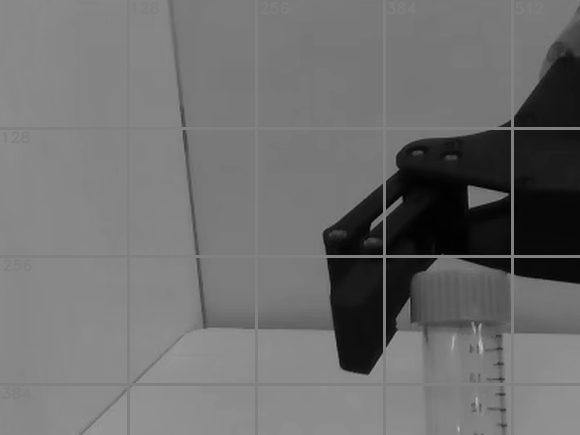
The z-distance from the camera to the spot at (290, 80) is 80.5 cm.
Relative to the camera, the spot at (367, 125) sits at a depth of 80.0 cm.
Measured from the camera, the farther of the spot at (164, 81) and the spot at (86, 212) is the spot at (164, 81).
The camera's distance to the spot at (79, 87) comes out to 65.4 cm.
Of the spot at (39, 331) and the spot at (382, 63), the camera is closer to the spot at (39, 331).
